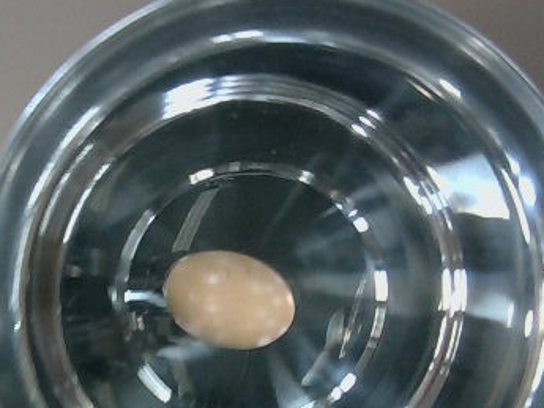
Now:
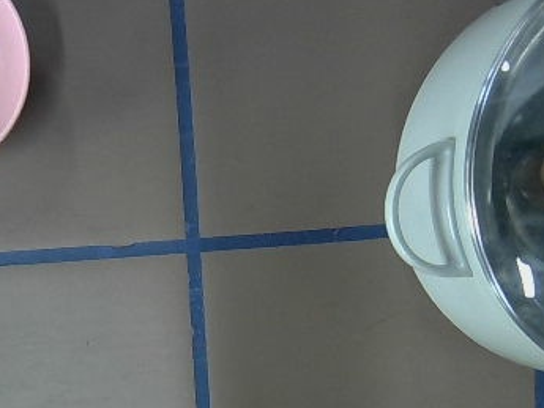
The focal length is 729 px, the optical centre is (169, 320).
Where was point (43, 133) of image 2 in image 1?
out of view
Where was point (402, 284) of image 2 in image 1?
hidden
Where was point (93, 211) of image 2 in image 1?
out of view
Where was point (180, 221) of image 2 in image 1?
out of view
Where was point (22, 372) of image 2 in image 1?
out of view
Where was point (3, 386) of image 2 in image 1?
out of view
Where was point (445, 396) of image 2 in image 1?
out of view
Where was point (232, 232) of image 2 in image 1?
out of view
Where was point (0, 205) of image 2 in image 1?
out of view
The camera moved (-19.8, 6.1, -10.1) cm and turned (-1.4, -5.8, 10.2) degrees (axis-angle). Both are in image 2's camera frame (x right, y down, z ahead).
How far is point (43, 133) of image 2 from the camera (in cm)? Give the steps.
Same point in image 1: out of view, so can't triangulate
Estimated depth ≈ 49.8 cm
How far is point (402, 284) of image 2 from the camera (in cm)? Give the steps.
Same point in image 1: hidden, so can't triangulate
Estimated depth ≈ 50.8 cm
